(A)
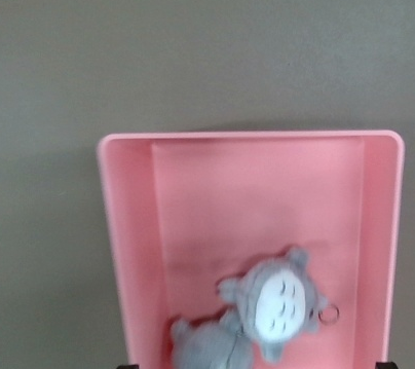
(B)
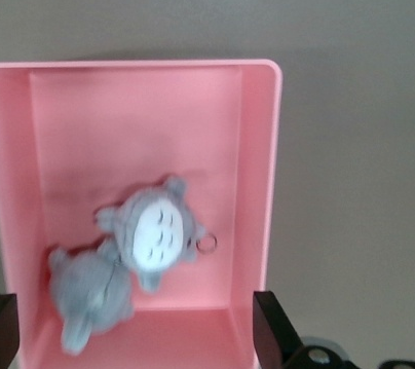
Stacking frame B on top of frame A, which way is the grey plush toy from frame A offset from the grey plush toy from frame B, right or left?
right
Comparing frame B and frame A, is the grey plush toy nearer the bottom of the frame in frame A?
yes
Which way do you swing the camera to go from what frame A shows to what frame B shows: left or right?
right
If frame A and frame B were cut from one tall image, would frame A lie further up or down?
up
